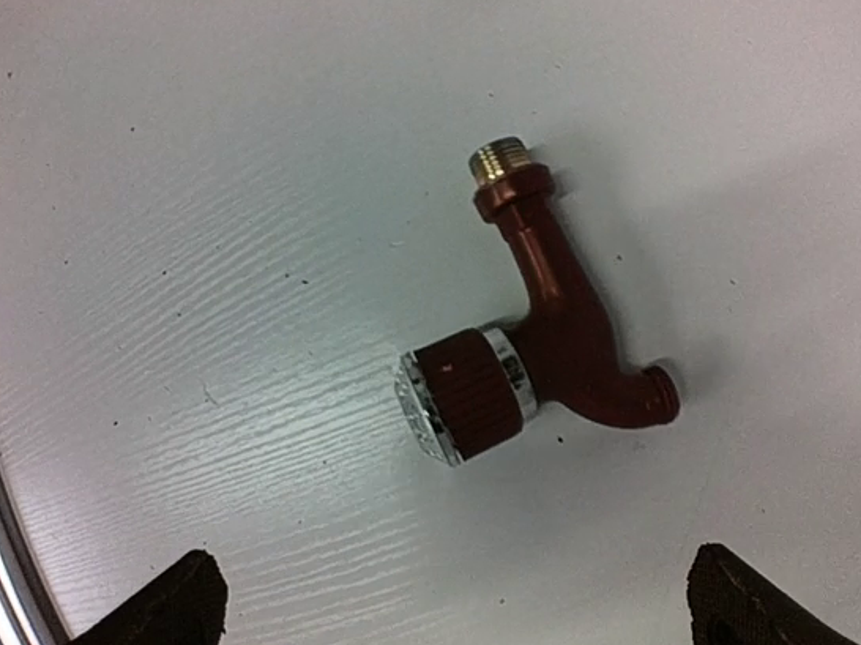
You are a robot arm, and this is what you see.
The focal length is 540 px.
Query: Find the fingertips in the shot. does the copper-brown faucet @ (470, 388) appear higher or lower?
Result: higher
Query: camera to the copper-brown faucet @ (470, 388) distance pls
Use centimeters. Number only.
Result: 15.4
